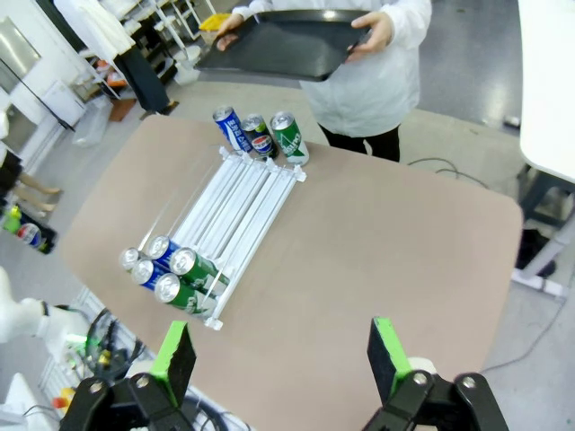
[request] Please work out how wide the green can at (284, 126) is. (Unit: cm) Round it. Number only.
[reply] 5
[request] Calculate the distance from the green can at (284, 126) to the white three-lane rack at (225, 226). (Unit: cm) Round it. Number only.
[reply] 25
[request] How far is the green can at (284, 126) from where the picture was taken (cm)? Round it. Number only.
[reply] 63
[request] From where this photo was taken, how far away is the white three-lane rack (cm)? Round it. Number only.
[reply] 71
